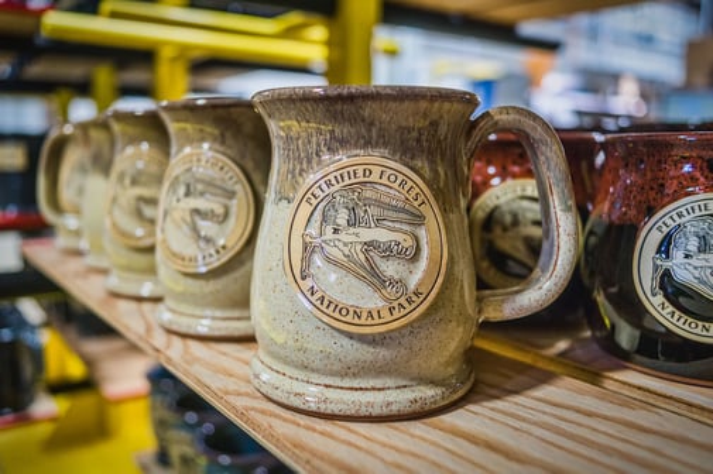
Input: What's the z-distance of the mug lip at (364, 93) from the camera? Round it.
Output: Measured from the camera, the mug lip at (364, 93) is 0.40 m away.
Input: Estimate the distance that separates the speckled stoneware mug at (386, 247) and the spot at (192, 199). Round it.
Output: As the crow flies, the speckled stoneware mug at (386, 247) to the spot at (192, 199) is 0.14 m.
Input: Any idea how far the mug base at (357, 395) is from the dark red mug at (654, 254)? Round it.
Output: The straight-line distance between the mug base at (357, 395) and the dark red mug at (654, 254) is 0.13 m.
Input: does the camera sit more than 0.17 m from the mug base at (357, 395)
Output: yes
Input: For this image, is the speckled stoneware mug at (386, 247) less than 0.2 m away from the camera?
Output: no
